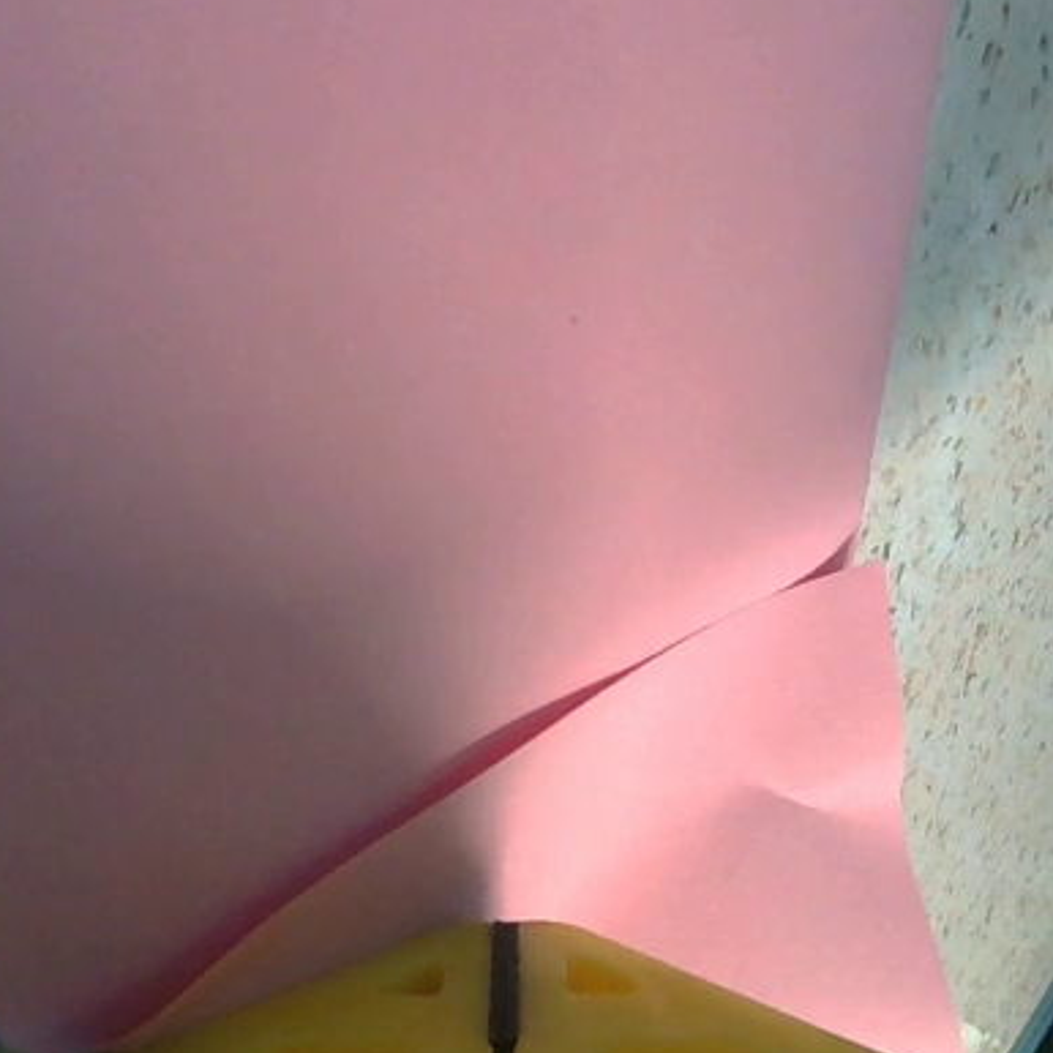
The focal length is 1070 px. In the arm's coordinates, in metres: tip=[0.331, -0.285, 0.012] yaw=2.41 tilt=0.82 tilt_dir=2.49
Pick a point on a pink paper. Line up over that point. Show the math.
Pink paper: pixel (320, 342)
Going straight down, the gripper lands at: (483, 964)
Gap right in the image ~ -0.014 m
Gap up in the image ~ 0.057 m
Image right, in the arm's axes = (cos(yaw), sin(yaw)) = (cos(2.41), sin(2.41)) = (-0.744, 0.668)
Image up, in the arm's axes = (-sin(yaw), cos(yaw)) = (-0.668, -0.744)
Move = gap right * image right + gap up * image up = -0.014 * (-0.744, 0.668) + 0.057 * (-0.668, -0.744) = (-0.028, -0.052) m
Goal = tip + move = (0.331, -0.285) + (-0.028, -0.052) = (0.303, -0.337) m
Length of the move = sqrt((-0.028)**2 + (-0.052)**2) = 0.059 m
Lined up already (within 0.02 m)? 0.059 >= 0.02, so no
